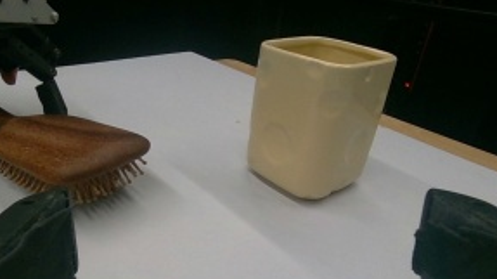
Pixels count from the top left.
how wide is the cup, more than 5.5 cm? Answer yes or no.
Answer: Yes
i need the depth for the hairbrush
Give it in centimetres.
Answer: 26.6 cm
Quick question, how long is the cup in centimetres?
Answer: 13.9 cm
The hairbrush at (61, 148) from the cup at (317, 115), distance in centimetres?
Answer: 18.0 cm
